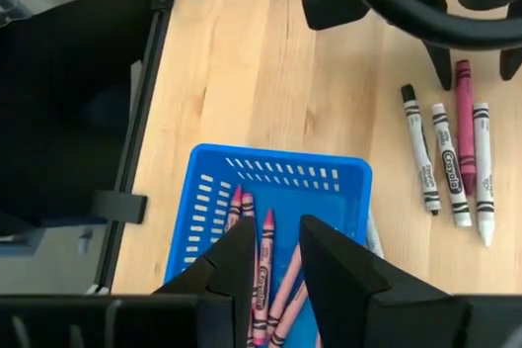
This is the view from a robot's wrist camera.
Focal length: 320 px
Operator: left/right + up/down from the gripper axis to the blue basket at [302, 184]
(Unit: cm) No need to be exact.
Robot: Right 3 cm, down 3 cm
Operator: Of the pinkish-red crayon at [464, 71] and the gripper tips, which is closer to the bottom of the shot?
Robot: The gripper tips
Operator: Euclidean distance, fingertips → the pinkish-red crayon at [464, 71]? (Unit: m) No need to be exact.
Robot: 0.19 m
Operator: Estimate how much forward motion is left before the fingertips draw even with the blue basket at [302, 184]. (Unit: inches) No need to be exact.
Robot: 4 in
